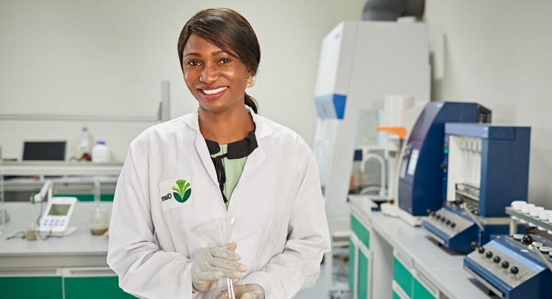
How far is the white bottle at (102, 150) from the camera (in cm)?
448.4
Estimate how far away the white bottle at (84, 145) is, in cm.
474.2
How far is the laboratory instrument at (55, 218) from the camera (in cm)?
244.3
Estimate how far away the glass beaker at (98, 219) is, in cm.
242.0
